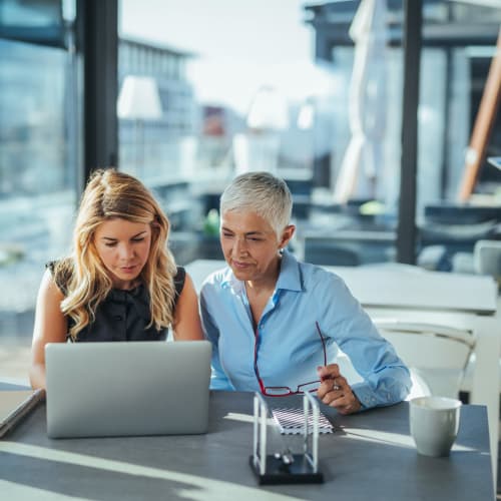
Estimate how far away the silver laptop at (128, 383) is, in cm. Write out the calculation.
Opposite edges: (45, 390), (209, 387)
Physical size ≈ 32.2 cm
Size in pixels = √((209 - 45)² + (390 - 387)²) = 164 px
Focal length ≈ 860 px
Distance from the camera = focal length · physical size / size in pixels = 860 · 32.2 / 164 = 168.9 cm
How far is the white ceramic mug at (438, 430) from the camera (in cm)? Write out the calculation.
Opposite edges: (435, 396), (435, 457)
Physical size ≈ 11.6 cm
Size in pixels = 457 - 396 = 61 px
Distance from the camera = focal length · physical size / size in pixels = 860 · 11.6 / 61 = 163.5 cm
